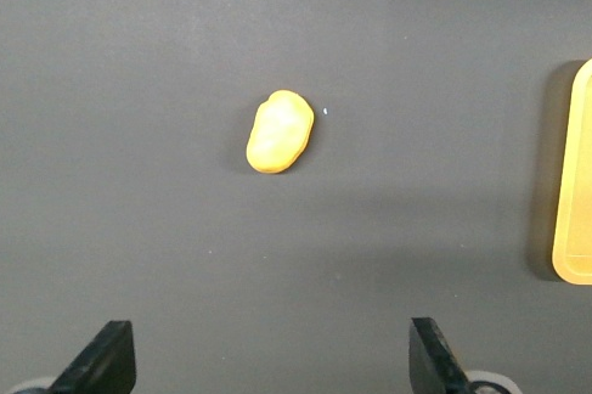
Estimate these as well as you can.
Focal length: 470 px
the potato along-axis offset from fingertips (millimetres) ... 344
Wrist image vertical direction from the gripper axis for the potato ... up
